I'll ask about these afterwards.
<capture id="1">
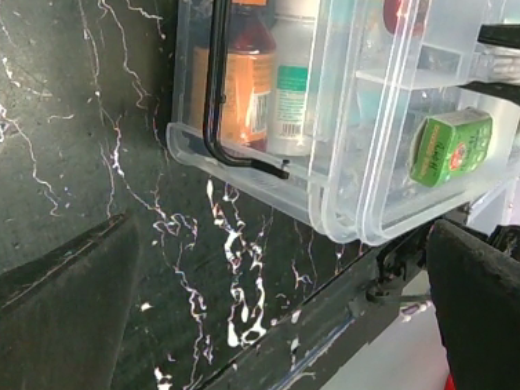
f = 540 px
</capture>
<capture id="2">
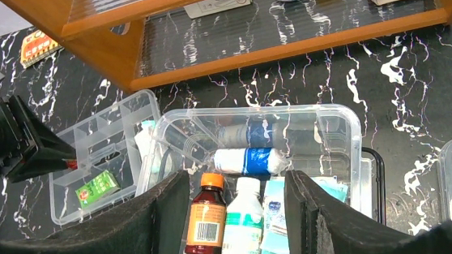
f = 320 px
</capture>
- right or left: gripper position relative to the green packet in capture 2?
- right
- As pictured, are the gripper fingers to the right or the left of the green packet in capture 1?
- left
